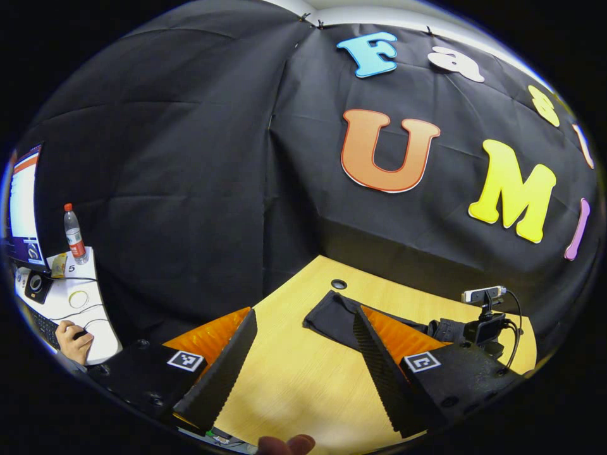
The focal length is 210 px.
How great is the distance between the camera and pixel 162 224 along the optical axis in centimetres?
60.4

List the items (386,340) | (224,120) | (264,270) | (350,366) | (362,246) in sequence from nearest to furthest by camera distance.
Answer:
(386,340)
(350,366)
(224,120)
(362,246)
(264,270)

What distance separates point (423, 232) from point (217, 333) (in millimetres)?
721

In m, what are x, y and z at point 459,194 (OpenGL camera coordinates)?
(0.530, 0.133, -0.535)

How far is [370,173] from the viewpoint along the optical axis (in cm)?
68.5

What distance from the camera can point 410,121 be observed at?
22.47 inches

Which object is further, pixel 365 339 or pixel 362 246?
pixel 362 246

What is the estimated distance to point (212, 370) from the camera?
0.062m

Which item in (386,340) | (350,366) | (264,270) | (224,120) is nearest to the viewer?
(386,340)

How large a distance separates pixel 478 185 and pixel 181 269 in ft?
3.864

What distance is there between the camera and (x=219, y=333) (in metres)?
0.100

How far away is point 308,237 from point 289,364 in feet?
1.996

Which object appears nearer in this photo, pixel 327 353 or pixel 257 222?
pixel 327 353

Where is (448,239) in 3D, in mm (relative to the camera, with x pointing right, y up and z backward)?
(514, -45, -585)

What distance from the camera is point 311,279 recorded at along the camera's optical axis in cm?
73.7

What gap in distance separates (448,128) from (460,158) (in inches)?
5.33

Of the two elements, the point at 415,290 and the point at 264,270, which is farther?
the point at 264,270

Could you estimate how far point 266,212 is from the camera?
0.865 meters

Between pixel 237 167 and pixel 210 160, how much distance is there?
0.112 metres

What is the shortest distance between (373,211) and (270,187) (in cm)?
42.9

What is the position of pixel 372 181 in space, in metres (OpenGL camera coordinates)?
(0.248, 0.193, -0.688)

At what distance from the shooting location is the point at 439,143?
53.2 cm

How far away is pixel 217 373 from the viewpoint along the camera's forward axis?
2.50 inches
